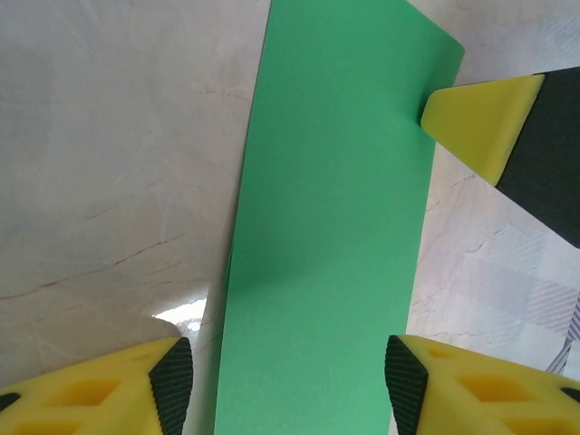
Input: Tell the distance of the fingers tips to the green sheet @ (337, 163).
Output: 6.0 cm
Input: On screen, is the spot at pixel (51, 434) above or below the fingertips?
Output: below
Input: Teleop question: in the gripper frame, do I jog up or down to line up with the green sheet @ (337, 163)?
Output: up
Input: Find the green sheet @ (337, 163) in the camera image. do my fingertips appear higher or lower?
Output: lower
